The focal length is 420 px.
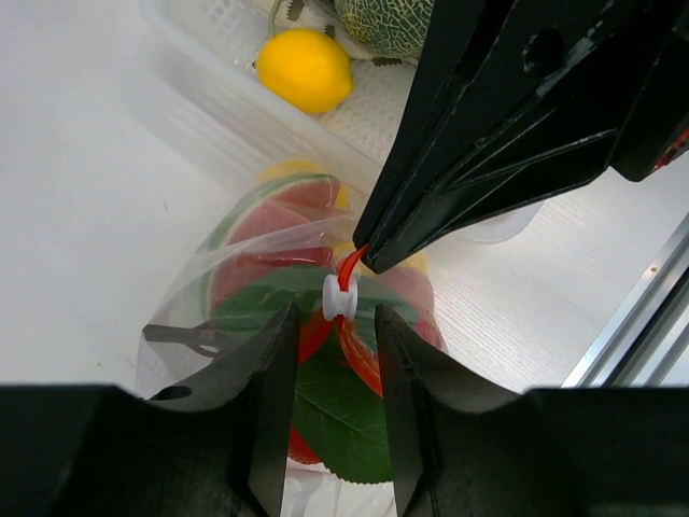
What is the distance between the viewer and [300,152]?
41.0 centimetres

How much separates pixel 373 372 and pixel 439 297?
0.791ft

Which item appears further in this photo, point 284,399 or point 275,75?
point 275,75

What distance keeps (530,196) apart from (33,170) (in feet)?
1.573

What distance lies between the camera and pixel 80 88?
43.2 cm

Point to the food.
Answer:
(268, 228)

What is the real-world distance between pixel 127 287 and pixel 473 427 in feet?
1.377

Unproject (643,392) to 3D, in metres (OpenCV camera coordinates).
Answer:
(0.025, 0.011, 0.035)

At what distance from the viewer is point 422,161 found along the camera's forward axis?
112mm

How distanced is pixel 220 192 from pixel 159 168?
6.8 cm

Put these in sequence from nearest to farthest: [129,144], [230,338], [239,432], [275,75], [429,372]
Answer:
1. [239,432]
2. [429,372]
3. [230,338]
4. [275,75]
5. [129,144]

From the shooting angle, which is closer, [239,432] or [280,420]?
[239,432]

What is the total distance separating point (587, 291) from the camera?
0.377 meters

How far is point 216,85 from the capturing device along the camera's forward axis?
42.5cm

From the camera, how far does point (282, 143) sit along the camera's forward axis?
412 mm

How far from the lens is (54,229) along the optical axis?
16.24 inches

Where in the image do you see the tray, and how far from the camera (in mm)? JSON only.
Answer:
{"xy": [248, 117], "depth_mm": 418}

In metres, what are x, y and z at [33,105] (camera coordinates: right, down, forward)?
(-0.325, -0.164, 0.432)

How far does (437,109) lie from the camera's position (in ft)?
0.350

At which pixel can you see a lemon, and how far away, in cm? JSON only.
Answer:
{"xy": [305, 70], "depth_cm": 34.9}
